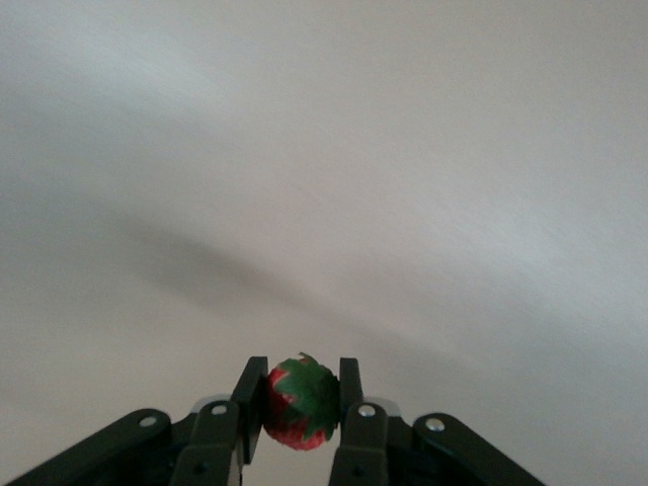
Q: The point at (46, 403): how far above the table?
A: 0.000m.
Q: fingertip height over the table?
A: 0.104m.
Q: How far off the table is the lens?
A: 0.257m.
